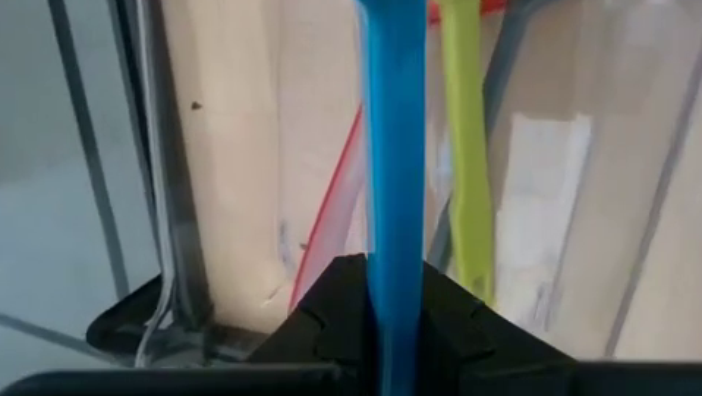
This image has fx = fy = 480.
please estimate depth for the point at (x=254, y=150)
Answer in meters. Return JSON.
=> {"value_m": 0.260}
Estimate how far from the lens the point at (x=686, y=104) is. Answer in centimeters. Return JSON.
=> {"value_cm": 18.1}
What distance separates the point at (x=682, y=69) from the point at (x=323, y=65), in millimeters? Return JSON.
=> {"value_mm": 145}
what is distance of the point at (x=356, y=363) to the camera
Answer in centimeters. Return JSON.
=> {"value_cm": 6.1}
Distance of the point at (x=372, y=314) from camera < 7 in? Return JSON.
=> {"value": true}
